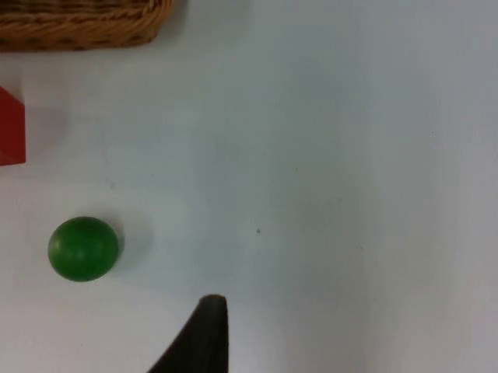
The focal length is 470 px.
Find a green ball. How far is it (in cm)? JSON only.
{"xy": [82, 247], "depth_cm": 31.2}
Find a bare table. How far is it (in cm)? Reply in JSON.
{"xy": [350, 195], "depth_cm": 35.6}
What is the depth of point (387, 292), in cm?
34.1
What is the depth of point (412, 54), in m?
0.380
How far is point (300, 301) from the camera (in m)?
0.340
